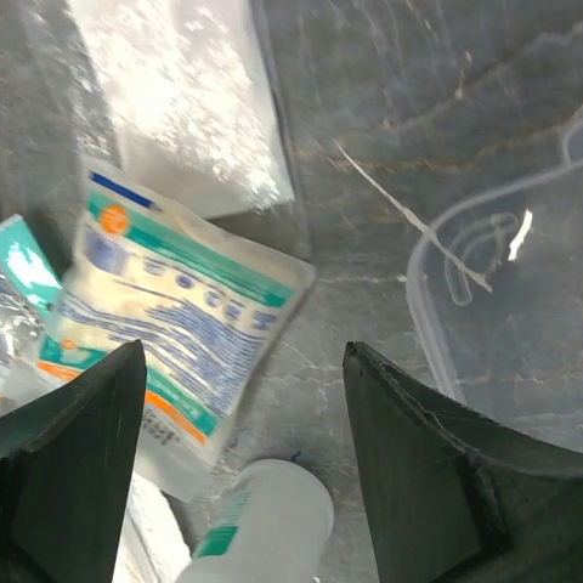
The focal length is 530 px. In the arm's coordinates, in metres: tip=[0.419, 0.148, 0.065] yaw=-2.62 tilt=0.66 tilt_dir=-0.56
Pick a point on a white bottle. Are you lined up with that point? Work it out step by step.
White bottle: pixel (264, 543)
Going straight down, the gripper lands at: (276, 315)
Gap right in the image ~ 0.004 m
Gap up in the image ~ -0.078 m
Image right, in the arm's axes = (cos(yaw), sin(yaw)) = (cos(-2.62), sin(-2.62)) = (-0.867, -0.498)
Image up, in the arm's axes = (-sin(yaw), cos(yaw)) = (0.498, -0.867)
Move = gap right * image right + gap up * image up = 0.004 * (-0.867, -0.498) + (-0.078) * (0.498, -0.867) = (-0.042, 0.066) m
New position = tip + move = (0.419, 0.148) + (-0.042, 0.066) = (0.377, 0.214) m
Length of the move = sqrt((-0.042)**2 + 0.066**2) = 0.078 m
Lined up (within 0.02 m)? 0.078 >= 0.02, so no
